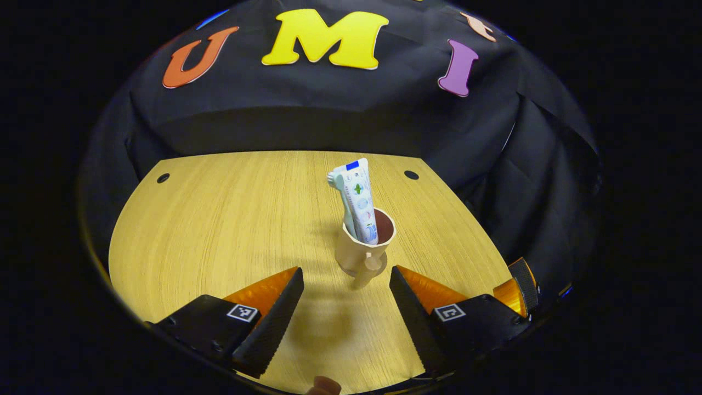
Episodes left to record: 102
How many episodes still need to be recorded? 102 episodes
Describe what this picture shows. A gripper with two black and orange jaws reaches toward a cup holding a toothbrush and a tube of toothpaste on a light wooden table, with colourful letters on a dark cloth behind it.
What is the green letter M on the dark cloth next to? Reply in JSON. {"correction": "The letter M is yellow, not green", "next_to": ["an orange letter U", "a purple letter I"]}
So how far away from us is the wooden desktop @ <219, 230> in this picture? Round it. The depth of the wooden desktop @ <219, 230> is 25 cm.
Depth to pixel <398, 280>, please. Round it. Pixel <398, 280> lies at roughly 12 cm from the camera.
